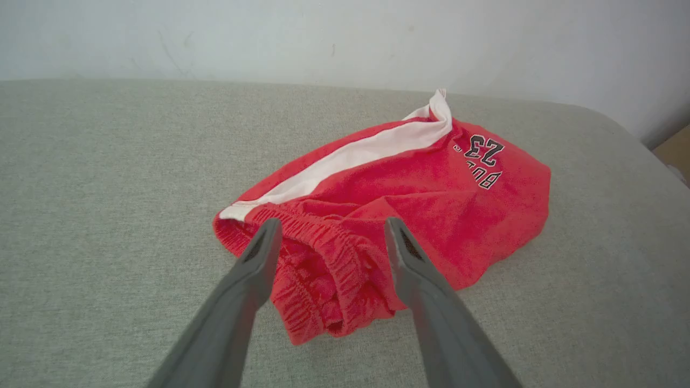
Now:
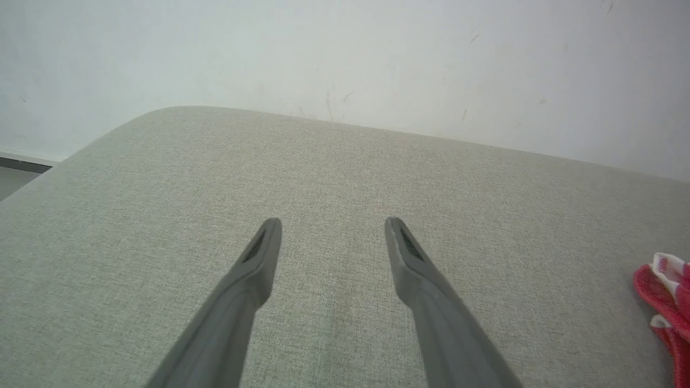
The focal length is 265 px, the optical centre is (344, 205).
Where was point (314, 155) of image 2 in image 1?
[123, 149]
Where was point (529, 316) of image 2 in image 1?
hidden
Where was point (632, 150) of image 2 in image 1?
[498, 75]
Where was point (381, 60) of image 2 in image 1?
out of view
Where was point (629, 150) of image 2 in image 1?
[496, 74]
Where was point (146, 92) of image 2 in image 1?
out of view
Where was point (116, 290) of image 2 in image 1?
out of view
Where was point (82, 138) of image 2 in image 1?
out of view
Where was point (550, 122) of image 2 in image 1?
[422, 52]
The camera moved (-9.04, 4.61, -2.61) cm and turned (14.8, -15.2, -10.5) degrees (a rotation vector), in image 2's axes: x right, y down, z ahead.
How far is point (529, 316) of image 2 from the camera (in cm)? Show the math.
Match in image 1: hidden, so can't triangulate
Estimated depth ~ 17.6 cm
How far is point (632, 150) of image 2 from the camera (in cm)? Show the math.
Match in image 1: (498, 75)
Lens distortion: too large to triangulate
Estimated depth ~ 49.2 cm
